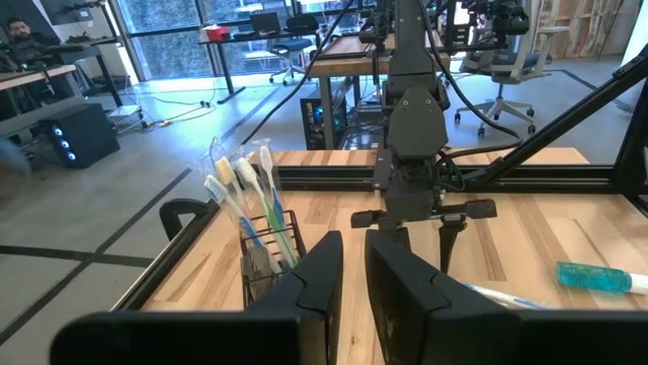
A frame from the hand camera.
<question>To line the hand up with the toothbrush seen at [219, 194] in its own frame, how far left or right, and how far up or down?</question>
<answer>left: 13.1 centimetres and down: 7.9 centimetres</answer>
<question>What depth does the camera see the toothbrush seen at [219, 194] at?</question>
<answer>36.7 centimetres</answer>
